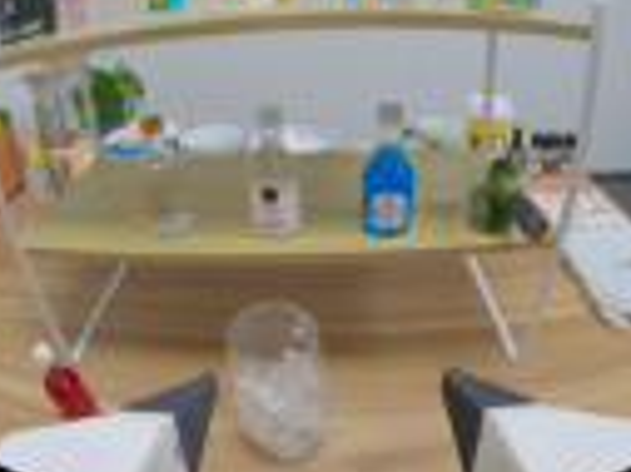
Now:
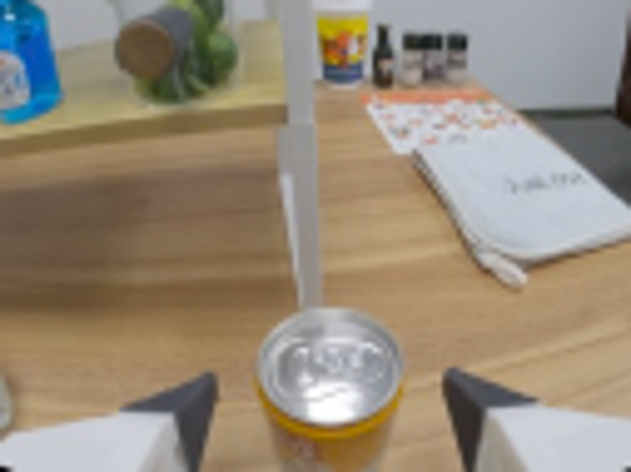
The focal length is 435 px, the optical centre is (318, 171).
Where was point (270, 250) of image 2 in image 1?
[475, 308]
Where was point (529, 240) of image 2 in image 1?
[629, 302]
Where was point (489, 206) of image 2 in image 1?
[606, 280]
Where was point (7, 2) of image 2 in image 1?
[397, 161]
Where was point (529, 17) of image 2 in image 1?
[603, 85]
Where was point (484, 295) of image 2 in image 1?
[605, 337]
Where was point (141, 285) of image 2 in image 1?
[393, 333]
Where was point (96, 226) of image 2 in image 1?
[335, 287]
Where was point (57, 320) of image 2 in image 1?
[334, 360]
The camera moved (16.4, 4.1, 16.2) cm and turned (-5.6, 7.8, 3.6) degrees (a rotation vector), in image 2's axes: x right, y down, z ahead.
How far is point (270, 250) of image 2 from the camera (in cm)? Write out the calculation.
Match in image 1: (475, 308)
Lens distortion: too large to triangulate
Estimated depth ≈ 34.1 cm
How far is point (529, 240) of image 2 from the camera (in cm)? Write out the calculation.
Match in image 1: (629, 302)
Lens distortion: too large to triangulate
Estimated depth ≈ 30.8 cm
